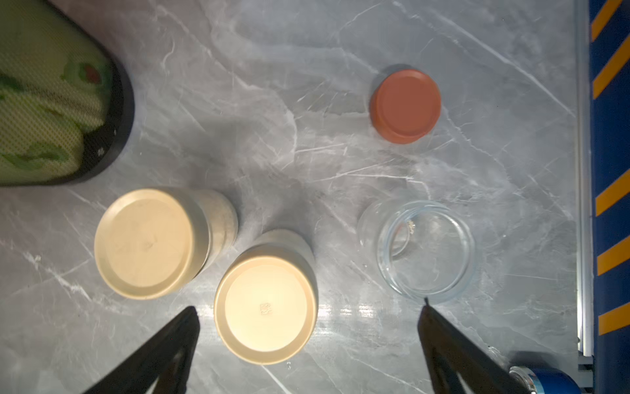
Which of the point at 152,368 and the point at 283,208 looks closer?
the point at 152,368

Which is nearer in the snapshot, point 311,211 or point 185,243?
point 185,243

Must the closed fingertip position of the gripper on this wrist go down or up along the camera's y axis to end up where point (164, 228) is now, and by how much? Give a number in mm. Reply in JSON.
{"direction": "up", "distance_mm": 24}

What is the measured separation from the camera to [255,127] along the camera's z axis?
0.949 ft

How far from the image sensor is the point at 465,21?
292mm

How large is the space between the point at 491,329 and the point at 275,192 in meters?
0.326

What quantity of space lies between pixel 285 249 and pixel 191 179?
177mm

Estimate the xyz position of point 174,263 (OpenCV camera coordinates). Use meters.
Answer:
(-0.106, 0.053, 0.175)

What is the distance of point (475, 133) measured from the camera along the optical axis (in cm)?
29.0

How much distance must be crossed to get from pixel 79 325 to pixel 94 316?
0.022m

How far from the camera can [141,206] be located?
0.176 meters

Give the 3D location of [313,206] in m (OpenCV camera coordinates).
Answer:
(0.007, 0.017, 0.288)

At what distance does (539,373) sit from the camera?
0.266 metres

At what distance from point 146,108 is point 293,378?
0.380 metres

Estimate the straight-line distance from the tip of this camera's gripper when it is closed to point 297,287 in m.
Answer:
0.082

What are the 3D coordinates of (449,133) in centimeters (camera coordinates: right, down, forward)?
(18.5, -7.2, 29.0)

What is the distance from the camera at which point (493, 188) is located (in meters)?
0.289

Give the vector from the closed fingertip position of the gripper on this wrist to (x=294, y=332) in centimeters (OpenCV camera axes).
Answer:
(-1.2, 5.3, 8.0)

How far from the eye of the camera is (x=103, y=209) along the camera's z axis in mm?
289

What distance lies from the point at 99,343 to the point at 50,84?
29.2 cm

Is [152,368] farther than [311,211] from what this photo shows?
No

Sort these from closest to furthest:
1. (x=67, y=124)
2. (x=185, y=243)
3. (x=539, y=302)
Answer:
(x=185, y=243) → (x=67, y=124) → (x=539, y=302)

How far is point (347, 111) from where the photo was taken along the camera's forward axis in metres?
0.290

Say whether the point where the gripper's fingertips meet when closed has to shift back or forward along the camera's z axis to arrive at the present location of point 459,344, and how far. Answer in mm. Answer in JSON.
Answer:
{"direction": "back", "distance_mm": 24}

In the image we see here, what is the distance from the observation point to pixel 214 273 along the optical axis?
0.948ft

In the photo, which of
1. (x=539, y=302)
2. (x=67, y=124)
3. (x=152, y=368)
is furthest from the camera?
(x=539, y=302)

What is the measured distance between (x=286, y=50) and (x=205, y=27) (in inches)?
4.31
